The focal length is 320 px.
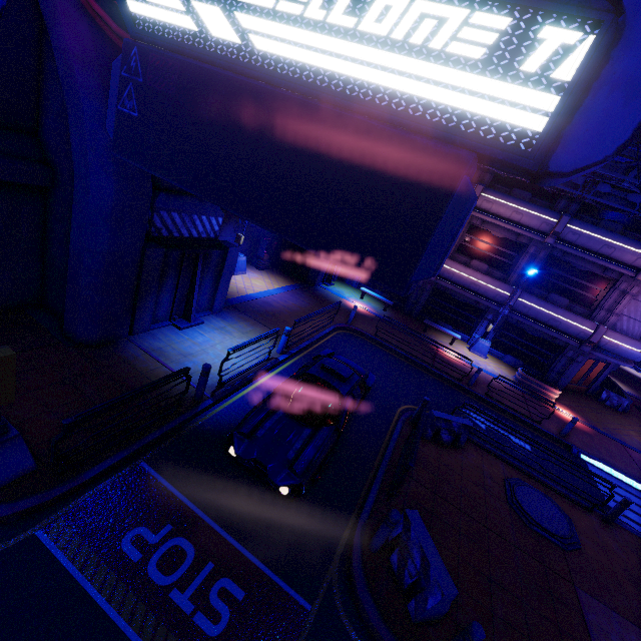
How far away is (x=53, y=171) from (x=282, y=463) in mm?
8852

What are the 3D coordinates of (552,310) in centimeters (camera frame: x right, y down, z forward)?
(1391, -57, 1923)

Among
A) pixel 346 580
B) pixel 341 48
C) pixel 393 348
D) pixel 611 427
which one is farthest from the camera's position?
pixel 611 427

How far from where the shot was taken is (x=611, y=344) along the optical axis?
18422mm

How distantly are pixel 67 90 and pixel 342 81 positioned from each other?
8084 millimetres

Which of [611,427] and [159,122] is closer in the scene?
[159,122]

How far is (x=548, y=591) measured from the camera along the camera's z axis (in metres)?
7.11

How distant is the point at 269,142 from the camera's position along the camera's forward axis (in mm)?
1921

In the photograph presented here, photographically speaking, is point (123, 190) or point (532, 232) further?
point (532, 232)

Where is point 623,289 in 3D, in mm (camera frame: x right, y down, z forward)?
(17311, -1745, 18312)

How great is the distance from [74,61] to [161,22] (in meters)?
6.68

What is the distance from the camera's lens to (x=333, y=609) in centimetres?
546

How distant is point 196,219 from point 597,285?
2233 centimetres

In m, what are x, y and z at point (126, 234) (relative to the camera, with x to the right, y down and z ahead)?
(-4.80, -2.12, 7.94)

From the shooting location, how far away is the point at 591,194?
15.6m

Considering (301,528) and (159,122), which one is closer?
(159,122)

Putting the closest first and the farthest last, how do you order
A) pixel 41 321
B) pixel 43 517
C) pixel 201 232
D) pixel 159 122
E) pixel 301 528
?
pixel 159 122 < pixel 43 517 < pixel 301 528 < pixel 41 321 < pixel 201 232

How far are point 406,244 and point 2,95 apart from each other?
1019cm

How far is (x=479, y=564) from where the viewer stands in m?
7.07

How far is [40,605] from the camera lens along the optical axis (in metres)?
4.27

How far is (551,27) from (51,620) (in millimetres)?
7408

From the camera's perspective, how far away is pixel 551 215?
60.1 feet

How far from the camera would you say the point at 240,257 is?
57.2 feet
